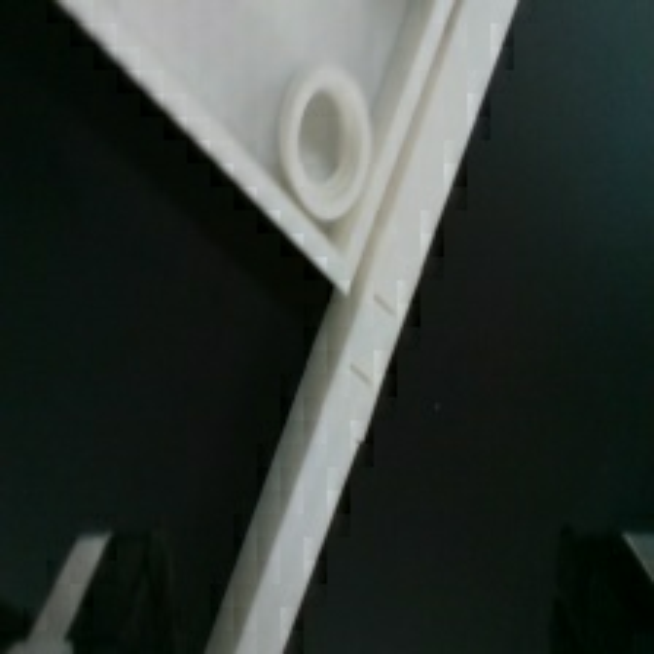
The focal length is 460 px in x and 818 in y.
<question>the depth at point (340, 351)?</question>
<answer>20.2 centimeters</answer>
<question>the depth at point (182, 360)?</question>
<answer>21.0 centimeters</answer>
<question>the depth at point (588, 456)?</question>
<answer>28.4 centimeters</answer>
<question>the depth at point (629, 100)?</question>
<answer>24.5 centimeters</answer>
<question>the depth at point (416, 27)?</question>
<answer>19.5 centimeters</answer>
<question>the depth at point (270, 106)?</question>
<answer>19.7 centimeters</answer>
